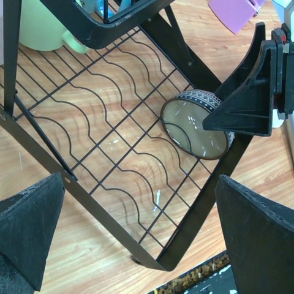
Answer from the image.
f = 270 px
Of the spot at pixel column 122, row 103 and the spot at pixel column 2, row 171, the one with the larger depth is the spot at pixel column 122, row 103.
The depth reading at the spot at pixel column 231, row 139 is 39 cm.
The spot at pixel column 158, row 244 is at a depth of 37 cm.
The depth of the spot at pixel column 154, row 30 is 44 cm.
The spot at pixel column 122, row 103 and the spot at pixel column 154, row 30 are 13 cm apart.
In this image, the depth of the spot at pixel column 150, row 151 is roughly 41 cm.
